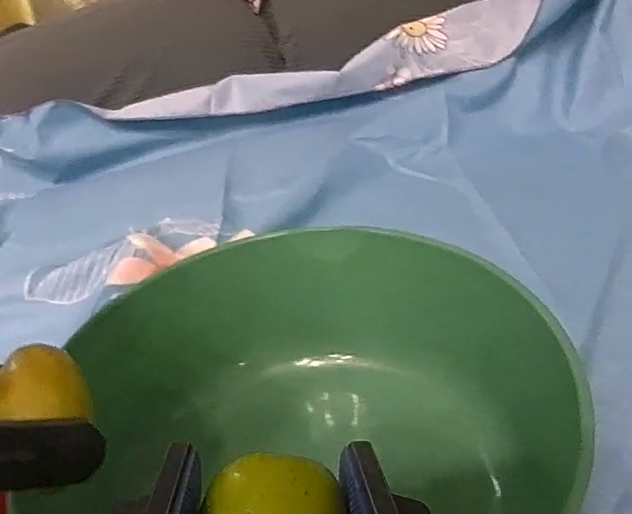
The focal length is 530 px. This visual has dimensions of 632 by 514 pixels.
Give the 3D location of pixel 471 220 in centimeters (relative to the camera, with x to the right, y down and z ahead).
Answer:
(12.0, -3.0, 39.4)

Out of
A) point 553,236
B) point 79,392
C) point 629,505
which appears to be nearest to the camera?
point 79,392

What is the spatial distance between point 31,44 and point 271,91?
334mm

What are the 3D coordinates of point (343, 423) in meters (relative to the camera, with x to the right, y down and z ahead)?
(0.014, 0.079, 0.242)

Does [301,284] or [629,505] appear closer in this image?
[629,505]

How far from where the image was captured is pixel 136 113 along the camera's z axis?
1.904 feet

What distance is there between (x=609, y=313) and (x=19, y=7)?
1.161 meters

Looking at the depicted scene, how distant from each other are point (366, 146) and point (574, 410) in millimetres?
346

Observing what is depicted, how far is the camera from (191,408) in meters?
0.249

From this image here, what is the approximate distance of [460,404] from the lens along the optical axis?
0.230 m

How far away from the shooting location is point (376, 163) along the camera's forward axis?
46.1 centimetres

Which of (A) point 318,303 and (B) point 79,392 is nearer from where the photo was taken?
(B) point 79,392

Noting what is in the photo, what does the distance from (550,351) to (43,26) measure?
0.718m

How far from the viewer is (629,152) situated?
46.4 centimetres

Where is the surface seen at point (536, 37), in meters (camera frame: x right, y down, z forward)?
(0.250, -0.252, 0.522)

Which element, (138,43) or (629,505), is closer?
(629,505)

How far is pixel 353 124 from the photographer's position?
0.555m

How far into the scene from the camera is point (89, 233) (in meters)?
0.453

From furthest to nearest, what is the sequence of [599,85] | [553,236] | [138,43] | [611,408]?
[138,43]
[599,85]
[553,236]
[611,408]

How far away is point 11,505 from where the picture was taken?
0.442 ft

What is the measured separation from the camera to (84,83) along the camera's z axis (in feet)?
1.907

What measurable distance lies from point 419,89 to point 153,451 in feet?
1.601

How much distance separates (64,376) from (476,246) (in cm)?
29.8
